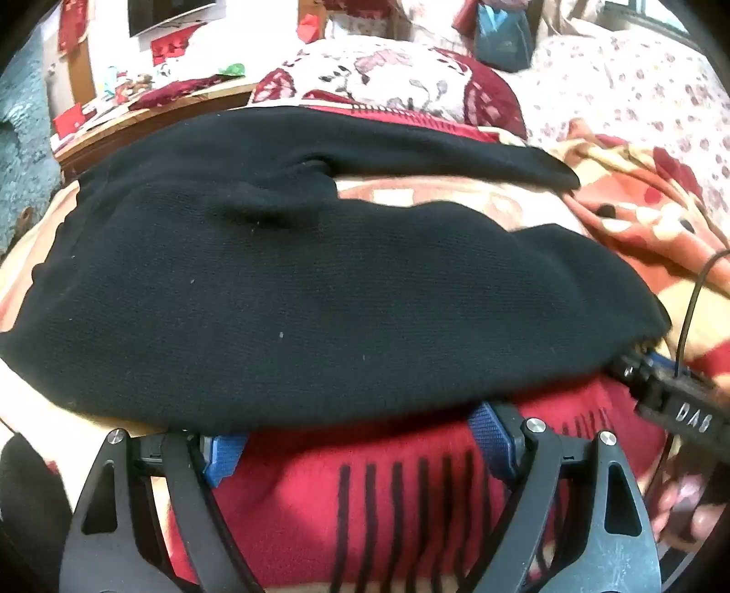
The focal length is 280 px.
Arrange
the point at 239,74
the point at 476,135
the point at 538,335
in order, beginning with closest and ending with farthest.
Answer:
1. the point at 538,335
2. the point at 476,135
3. the point at 239,74

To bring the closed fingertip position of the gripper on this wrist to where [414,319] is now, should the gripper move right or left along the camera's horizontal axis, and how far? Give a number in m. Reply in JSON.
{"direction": "right", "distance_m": 0.021}

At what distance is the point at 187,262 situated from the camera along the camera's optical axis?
110 millimetres

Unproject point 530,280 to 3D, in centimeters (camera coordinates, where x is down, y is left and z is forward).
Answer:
(-1.0, -8.8, 12.7)

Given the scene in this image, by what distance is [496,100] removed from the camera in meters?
0.375

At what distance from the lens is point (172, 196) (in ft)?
0.432

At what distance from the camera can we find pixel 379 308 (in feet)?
0.363

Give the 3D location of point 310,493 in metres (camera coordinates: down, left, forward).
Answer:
(0.067, 0.017, 0.079)

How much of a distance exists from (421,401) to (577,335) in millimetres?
101

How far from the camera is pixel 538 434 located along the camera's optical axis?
6.5cm

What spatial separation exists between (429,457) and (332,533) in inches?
1.76

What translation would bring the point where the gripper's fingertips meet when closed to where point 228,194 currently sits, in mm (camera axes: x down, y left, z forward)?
(-94, 75, 8)

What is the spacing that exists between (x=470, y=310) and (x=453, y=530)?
0.091 metres

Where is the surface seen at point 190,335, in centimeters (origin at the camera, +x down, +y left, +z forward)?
(1.4, 6.5, 9.2)

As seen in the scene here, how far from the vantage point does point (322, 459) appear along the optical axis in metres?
0.087

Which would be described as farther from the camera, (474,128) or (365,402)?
(474,128)

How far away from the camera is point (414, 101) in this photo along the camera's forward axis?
14.78 inches

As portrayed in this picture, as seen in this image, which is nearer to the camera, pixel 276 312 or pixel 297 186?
pixel 276 312

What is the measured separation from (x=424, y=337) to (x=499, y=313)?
0.040 metres

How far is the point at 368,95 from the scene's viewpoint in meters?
0.368

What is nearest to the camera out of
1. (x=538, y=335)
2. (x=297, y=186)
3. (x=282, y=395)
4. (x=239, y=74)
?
(x=282, y=395)

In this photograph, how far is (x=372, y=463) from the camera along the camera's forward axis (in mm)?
87

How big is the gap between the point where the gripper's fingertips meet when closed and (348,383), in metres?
0.038

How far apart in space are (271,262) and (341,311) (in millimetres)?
38

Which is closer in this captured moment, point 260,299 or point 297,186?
point 260,299

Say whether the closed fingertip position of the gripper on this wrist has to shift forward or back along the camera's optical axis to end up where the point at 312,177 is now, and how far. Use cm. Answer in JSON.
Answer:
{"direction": "forward", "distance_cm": 4.6}

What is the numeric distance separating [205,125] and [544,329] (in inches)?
11.19
